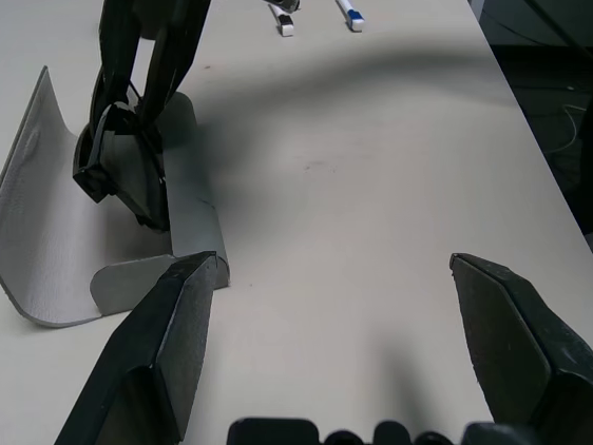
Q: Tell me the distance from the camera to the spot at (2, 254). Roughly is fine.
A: 15 cm
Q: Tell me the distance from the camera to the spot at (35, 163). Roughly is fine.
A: 20 cm
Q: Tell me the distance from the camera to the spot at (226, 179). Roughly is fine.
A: 24 cm
